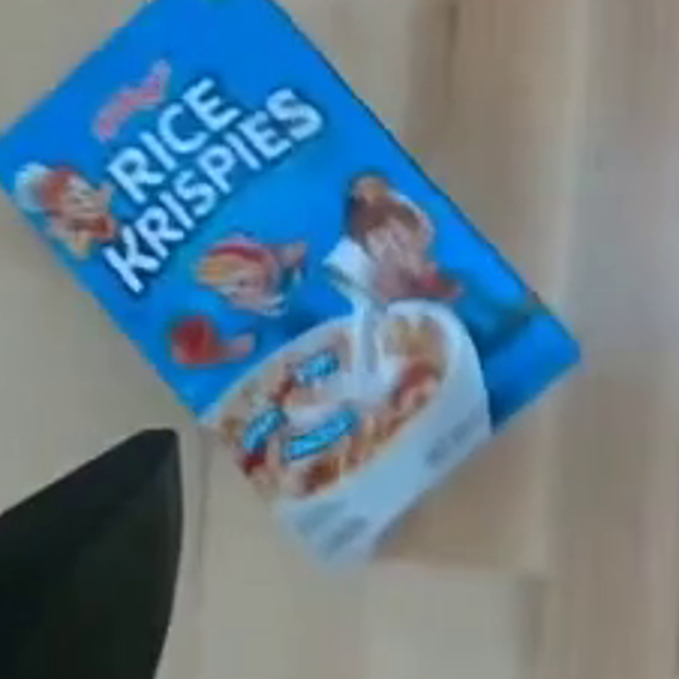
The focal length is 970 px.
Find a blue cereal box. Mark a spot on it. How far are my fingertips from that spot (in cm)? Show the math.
Where the fingertips would meet: pixel (445, 474), depth ≈ 10.9 cm
Blue cereal box: pixel (344, 328), depth ≈ 20.6 cm
Ahead = object depth - fingertip depth = 20.6 - 10.9 = 9.7 cm
Right of the fingertips ≈ -1.2 cm
Down from the fingertips ≈ -1.4 cm
Total distance = √(ahead² + right² + down²) = √(9.7² + (-1.2)² + (-1.4)²) = 9.9 cm
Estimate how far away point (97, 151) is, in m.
0.214
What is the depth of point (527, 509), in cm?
24.6
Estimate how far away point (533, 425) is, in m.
0.247
